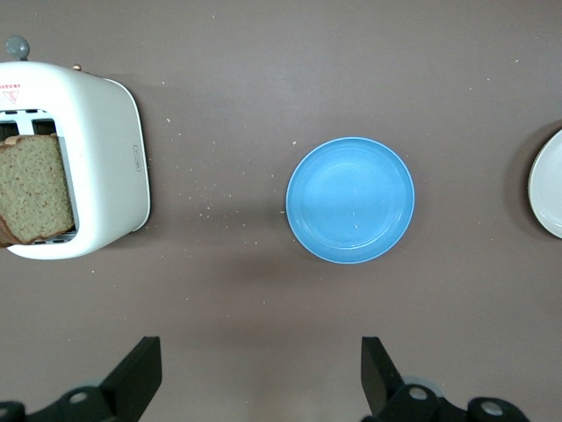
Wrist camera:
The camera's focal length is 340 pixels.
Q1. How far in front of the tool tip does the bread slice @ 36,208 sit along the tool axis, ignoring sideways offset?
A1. Approx. 19.2 centimetres.

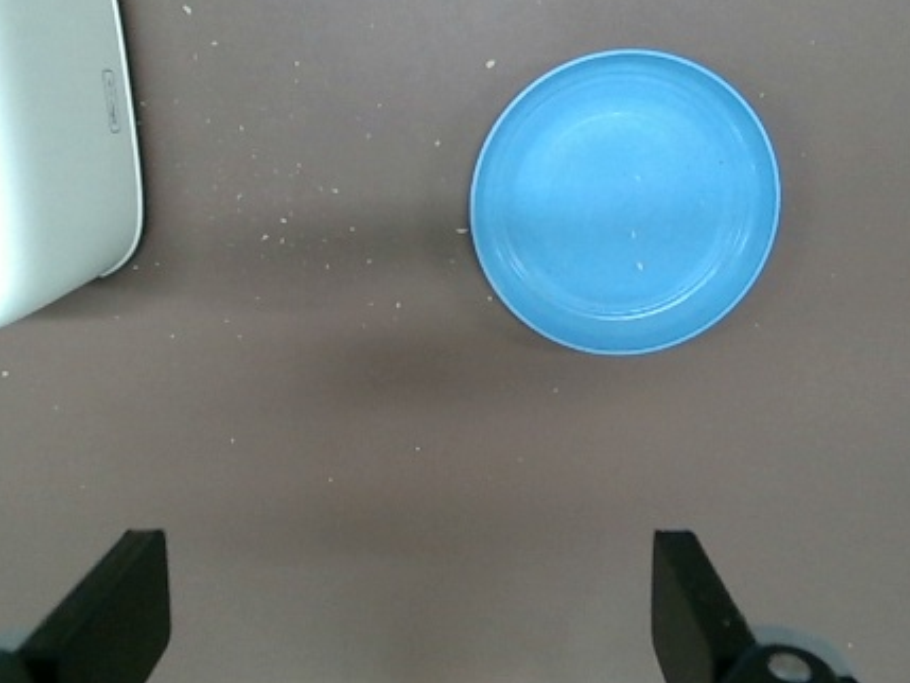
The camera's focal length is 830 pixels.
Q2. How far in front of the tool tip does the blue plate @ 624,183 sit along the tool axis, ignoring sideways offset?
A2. Approx. 38.3 centimetres.

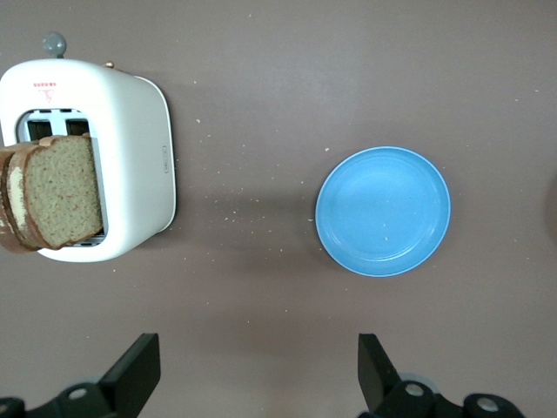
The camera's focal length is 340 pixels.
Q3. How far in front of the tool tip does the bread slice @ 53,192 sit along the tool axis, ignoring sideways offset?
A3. Approx. 16.0 centimetres.

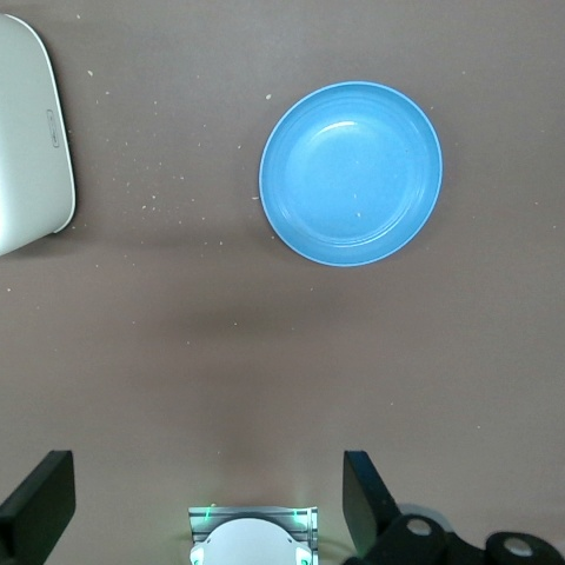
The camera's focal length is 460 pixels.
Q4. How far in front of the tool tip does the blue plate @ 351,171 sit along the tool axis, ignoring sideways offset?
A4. Approx. 36.5 centimetres.

